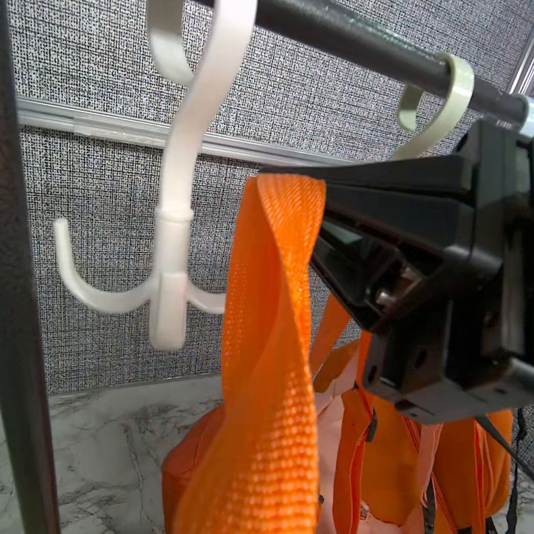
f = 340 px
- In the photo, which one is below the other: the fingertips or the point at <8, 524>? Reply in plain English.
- The point at <8, 524> appears below the fingertips in the photo.
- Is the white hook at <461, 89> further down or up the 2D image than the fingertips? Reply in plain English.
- The white hook at <461, 89> is further up in the 2D image.
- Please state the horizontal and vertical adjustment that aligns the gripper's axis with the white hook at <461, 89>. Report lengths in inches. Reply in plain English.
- Shift it 4.1 inches right and 3.3 inches up.
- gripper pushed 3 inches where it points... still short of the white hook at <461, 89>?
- Yes
